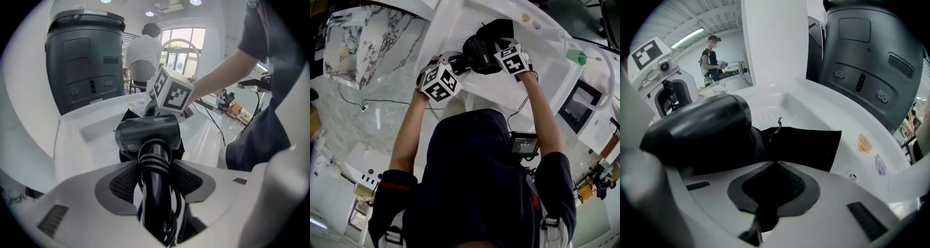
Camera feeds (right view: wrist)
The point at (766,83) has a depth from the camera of twenty-seven centimetres.
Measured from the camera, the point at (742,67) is fifty-four centimetres away.
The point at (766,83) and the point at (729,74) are one hundred twenty centimetres apart.
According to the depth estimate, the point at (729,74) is ninety-five centimetres from the camera.
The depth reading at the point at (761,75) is twenty-four centimetres.
